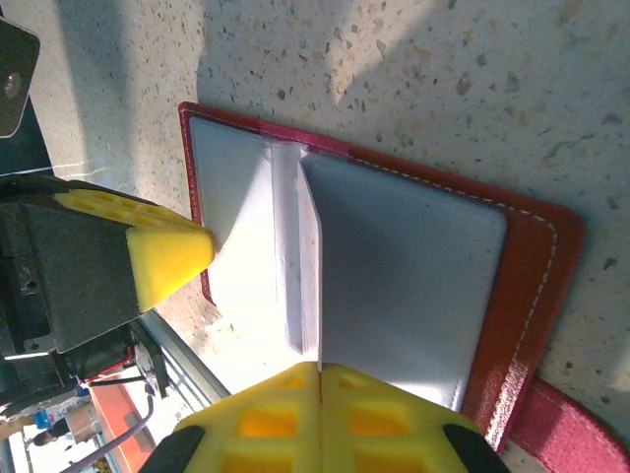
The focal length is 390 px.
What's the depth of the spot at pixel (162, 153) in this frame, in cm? 21.7 cm
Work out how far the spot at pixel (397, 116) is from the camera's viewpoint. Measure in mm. 94 mm
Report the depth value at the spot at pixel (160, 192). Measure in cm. 23.7 cm
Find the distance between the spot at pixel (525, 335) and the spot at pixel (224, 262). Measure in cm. 14.1 cm
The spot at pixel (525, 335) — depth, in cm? 8.4 cm
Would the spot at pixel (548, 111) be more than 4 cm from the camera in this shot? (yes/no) yes
